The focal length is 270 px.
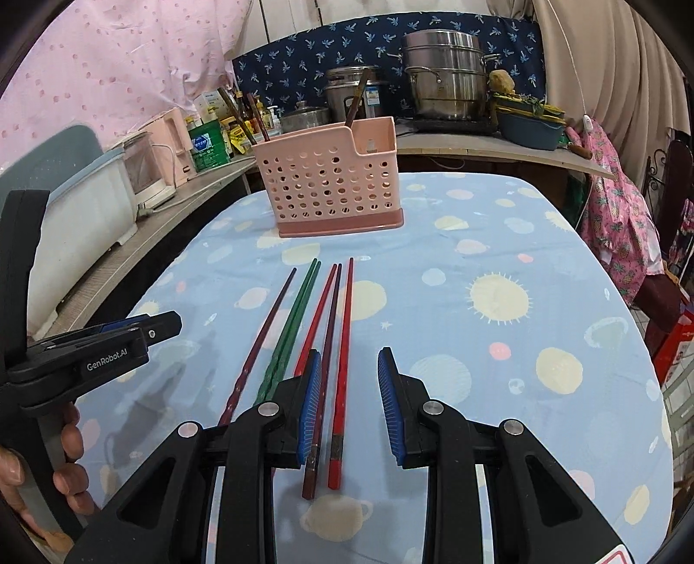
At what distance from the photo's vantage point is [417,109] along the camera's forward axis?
2.431 ft

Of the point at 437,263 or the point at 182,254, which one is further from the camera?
the point at 182,254

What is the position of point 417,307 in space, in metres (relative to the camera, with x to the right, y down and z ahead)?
(0.064, 0.015, 0.244)

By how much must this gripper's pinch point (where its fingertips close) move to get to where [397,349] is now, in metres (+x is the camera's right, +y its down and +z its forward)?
(0.039, 0.011, 0.085)

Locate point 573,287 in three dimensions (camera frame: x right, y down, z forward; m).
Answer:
(0.245, -0.004, 0.218)

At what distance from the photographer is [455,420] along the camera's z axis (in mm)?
70

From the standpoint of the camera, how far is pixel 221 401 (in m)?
0.200

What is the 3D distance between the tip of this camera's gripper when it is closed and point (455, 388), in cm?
9.8

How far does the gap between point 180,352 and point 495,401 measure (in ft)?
1.001

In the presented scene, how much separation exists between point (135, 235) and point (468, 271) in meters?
0.589

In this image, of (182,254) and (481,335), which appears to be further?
(182,254)

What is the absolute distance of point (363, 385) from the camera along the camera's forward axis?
195 millimetres

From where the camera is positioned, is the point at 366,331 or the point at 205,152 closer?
the point at 366,331

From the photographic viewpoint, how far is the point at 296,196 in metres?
0.346

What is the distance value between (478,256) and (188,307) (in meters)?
0.364

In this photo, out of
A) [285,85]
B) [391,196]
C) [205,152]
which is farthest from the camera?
[285,85]

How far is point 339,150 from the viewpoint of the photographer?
0.293 metres

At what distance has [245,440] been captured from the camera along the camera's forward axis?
62 millimetres

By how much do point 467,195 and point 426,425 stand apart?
43.1 centimetres

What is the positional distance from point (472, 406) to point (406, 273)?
15.7cm

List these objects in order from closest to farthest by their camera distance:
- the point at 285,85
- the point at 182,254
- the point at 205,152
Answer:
the point at 182,254 < the point at 205,152 < the point at 285,85

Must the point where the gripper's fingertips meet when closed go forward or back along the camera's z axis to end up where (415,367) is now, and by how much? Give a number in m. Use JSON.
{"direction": "forward", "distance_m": 0.070}

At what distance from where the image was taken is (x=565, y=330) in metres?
0.186

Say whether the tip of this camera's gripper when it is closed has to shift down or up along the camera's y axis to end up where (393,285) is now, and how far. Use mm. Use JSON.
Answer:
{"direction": "up", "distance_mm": 43}

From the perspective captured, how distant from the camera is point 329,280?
29.2 cm

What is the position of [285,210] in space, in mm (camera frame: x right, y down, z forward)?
(-90, -116, 366)

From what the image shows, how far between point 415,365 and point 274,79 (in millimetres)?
1388
